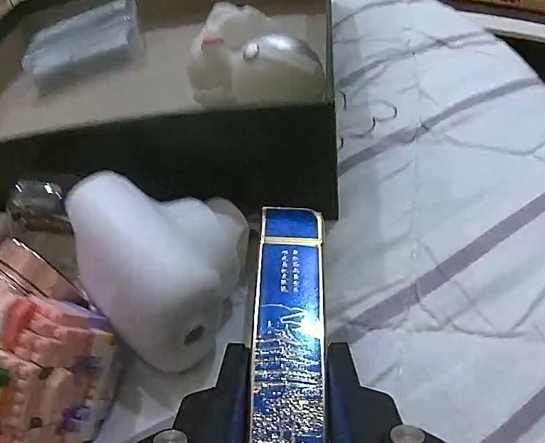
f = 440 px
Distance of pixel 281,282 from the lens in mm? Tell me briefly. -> Approximately 121mm.
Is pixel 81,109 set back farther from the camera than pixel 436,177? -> Yes
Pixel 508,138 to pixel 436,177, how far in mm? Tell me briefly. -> About 51mm.
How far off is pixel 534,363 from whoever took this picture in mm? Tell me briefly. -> About 121mm from the camera.
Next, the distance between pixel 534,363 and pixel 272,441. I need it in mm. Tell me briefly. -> Looks like 92mm.
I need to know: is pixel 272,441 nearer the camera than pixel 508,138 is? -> Yes
